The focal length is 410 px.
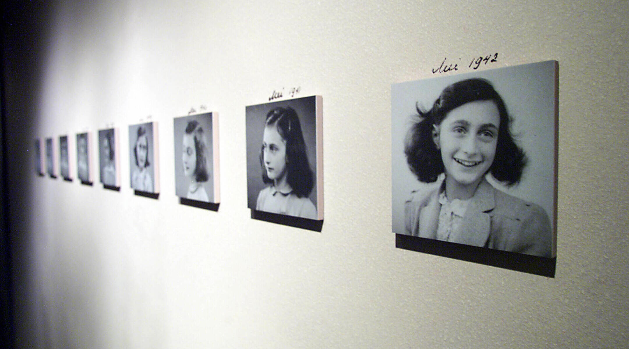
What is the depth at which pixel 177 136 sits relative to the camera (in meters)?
2.22

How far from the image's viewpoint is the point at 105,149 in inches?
123

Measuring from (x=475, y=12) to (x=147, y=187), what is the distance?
2170 mm

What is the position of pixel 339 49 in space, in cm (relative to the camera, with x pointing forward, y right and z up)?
(138, 8, 42)

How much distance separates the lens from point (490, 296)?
1031mm

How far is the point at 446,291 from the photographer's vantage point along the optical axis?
43.9 inches

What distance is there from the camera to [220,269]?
202cm

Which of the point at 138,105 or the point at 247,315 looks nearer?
the point at 247,315

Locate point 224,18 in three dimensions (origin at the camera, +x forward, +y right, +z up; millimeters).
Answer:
(1905, -413, 718)

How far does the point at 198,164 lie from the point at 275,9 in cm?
85

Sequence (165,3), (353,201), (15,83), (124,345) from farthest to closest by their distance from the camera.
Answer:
(15,83) → (124,345) → (165,3) → (353,201)

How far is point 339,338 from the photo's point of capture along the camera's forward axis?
1435 mm

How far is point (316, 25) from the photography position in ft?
4.83

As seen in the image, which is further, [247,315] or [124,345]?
[124,345]

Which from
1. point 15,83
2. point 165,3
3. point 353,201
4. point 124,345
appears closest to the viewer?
point 353,201

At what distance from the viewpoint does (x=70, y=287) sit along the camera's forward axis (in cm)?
389

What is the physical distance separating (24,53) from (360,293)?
5128 millimetres

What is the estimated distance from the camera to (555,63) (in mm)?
893

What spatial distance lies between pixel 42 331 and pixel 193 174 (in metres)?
3.68

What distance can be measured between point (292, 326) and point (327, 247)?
0.40 metres

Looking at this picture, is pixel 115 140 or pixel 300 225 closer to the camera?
pixel 300 225

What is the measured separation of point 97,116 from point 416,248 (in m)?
2.96

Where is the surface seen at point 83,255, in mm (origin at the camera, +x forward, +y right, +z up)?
(3627, -2024, -707)
